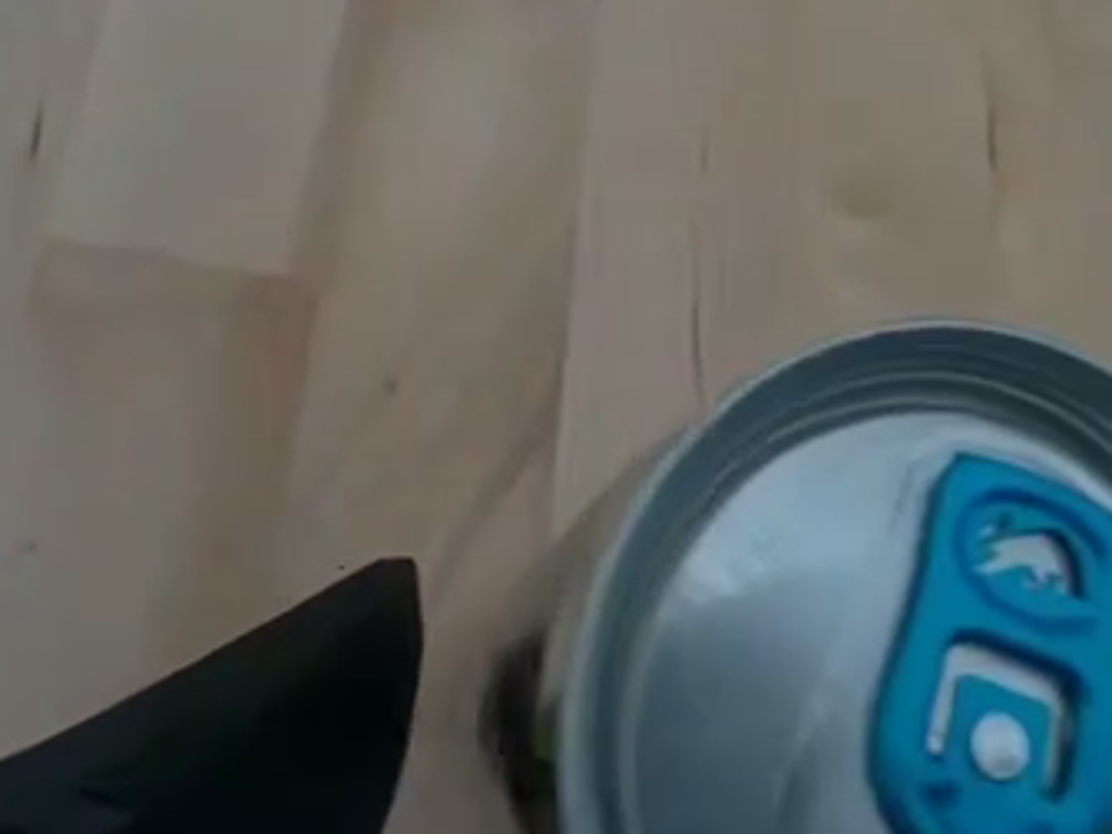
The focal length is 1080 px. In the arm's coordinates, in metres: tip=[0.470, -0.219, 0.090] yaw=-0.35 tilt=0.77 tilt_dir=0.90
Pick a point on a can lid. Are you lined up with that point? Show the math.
Can lid: pixel (968, 769)
Spot straight below the gripper: (768, 621)
Gap right in the picture ≈ -0.004 m
Gap up in the picture ≈ -0.018 m
Picture right, in the arm's axes = (cos(yaw), sin(yaw)) = (cos(-0.35), sin(-0.35)) = (0.939, -0.343)
Picture up, in the arm's axes = (-sin(yaw), cos(yaw)) = (0.343, 0.939)
Move = gap right × picture right + gap up × picture up = -0.004 × (0.939, -0.343) + (-0.018) × (0.343, 0.939) = (-0.010, -0.016) m
Goal = tip + move = (0.470, -0.219) + (-0.010, -0.016) = (0.460, -0.235) m
Length of the move = √((-0.010)² + (-0.016)²) = 0.019 m
Lined up (within 0.02 m)? 0.019 < 0.02, so yes
